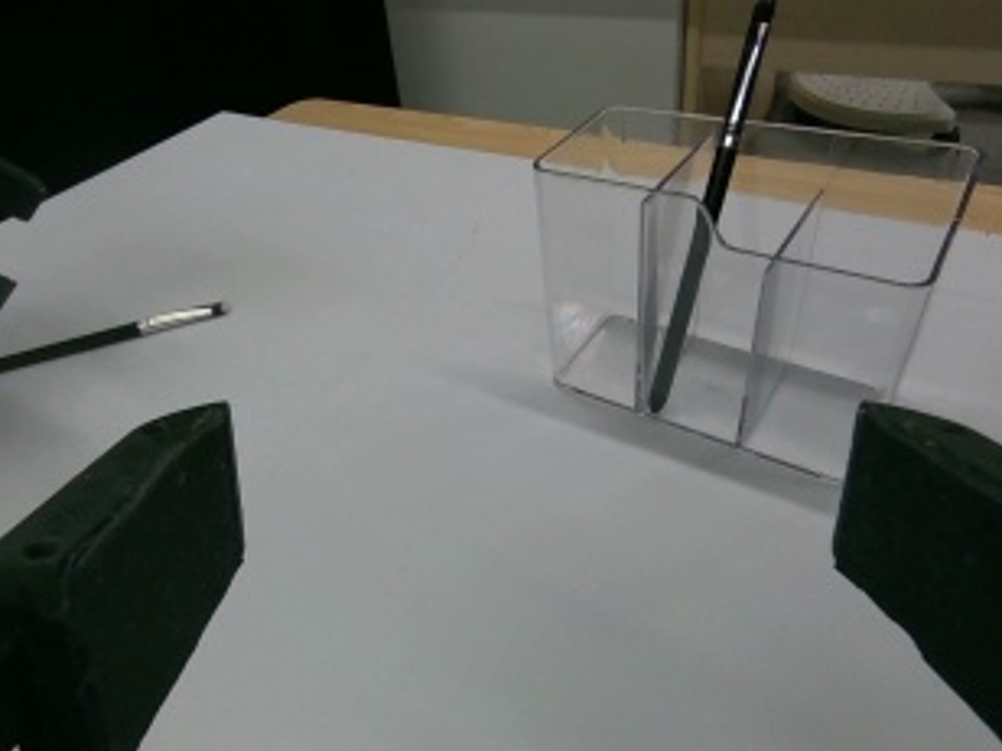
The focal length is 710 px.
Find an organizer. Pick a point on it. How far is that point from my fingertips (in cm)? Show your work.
Where the fingertips would meet: at (529, 431), depth ≈ 11.2 cm
Organizer: at (847, 203), depth ≈ 24.5 cm
Forward = object depth − fingertip depth = 24.5 − 11.2 = 13.3 cm
Right of the fingertips ≈ 12.2 cm
Down from the fingertips ≈ -7.2 cm
Total distance = √(forward² + right² + down²) = √(13.3² + 12.2² + (-7.2)²) = 19.4 cm
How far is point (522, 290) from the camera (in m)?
0.367
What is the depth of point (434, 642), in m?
0.225
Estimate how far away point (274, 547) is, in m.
0.263
